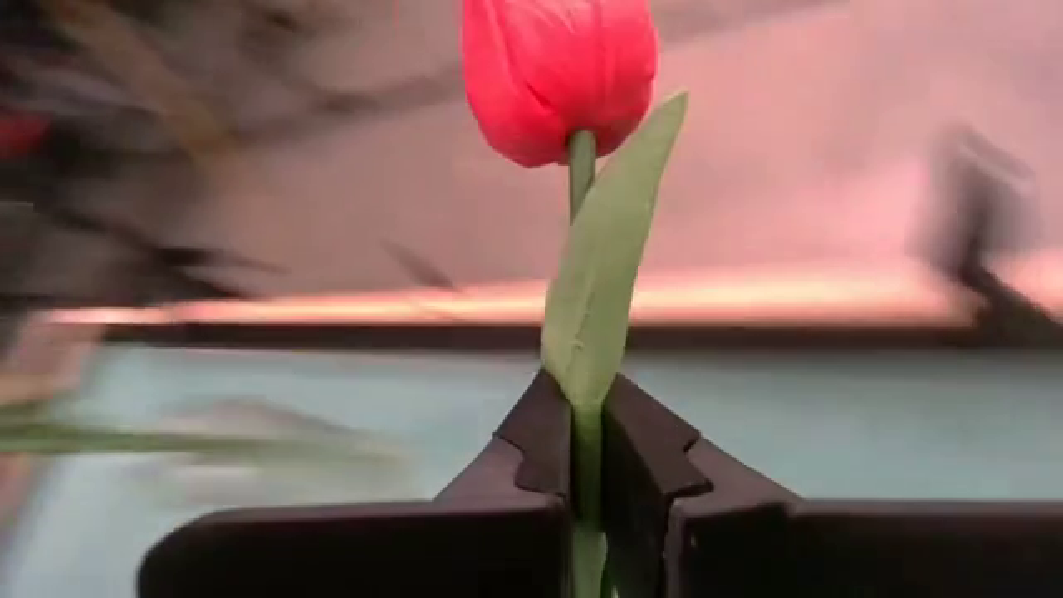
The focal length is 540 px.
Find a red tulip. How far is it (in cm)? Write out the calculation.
Position in the image: (558, 52)
Edges: (465, 83), (651, 83)
Size in the image = 651 − 465 = 186 px
Physical size ≈ 3.5 cm
Distance = focal length × physical size ÷ size in the image = 540 × 3.5 ÷ 186 = 10.2 cm
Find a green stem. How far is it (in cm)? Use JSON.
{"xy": [582, 142], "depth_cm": 10.0}
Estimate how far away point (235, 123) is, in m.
2.54
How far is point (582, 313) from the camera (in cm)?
8.9
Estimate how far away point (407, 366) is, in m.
0.35
